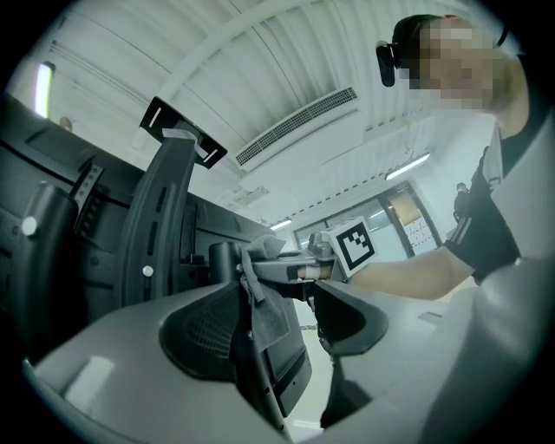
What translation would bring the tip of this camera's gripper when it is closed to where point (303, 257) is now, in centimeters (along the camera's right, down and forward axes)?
(3.1, 0.3, 7.3)

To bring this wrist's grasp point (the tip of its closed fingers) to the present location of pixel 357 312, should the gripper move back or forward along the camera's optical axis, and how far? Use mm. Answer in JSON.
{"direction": "back", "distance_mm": 64}

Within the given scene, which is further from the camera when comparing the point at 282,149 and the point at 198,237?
the point at 282,149

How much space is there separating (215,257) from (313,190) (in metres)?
2.833

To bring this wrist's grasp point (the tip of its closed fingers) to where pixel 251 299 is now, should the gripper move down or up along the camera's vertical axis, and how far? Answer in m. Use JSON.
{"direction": "down", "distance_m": 0.054}

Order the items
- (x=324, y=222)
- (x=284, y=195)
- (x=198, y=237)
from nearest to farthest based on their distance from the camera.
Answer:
(x=198, y=237), (x=284, y=195), (x=324, y=222)

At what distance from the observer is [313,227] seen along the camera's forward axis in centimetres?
378.9

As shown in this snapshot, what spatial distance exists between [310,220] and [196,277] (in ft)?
12.256

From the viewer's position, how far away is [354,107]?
0.942m

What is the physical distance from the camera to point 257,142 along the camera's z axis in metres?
1.222

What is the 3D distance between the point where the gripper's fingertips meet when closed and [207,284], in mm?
133

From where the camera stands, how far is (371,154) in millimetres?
2016

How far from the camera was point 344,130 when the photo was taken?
46.20 inches

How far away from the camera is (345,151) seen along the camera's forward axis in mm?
1477

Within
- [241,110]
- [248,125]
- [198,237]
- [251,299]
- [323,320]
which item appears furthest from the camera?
[248,125]

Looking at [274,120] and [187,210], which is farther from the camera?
[274,120]

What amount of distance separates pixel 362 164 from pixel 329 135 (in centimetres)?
157.4

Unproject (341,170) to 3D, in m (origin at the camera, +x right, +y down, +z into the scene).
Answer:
(1.260, -0.955, 2.318)

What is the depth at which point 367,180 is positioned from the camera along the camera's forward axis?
2863 mm

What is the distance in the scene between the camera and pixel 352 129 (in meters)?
1.170

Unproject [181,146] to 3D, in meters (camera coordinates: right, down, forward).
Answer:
(-0.193, -0.147, 0.212)

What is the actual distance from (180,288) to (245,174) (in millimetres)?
1591

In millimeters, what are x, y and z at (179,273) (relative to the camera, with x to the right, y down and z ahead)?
(-127, 72, 142)

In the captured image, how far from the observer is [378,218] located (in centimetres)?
298.4

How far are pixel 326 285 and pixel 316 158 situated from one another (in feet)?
5.629

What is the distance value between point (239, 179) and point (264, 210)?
4.636ft

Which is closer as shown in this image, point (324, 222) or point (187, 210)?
point (187, 210)
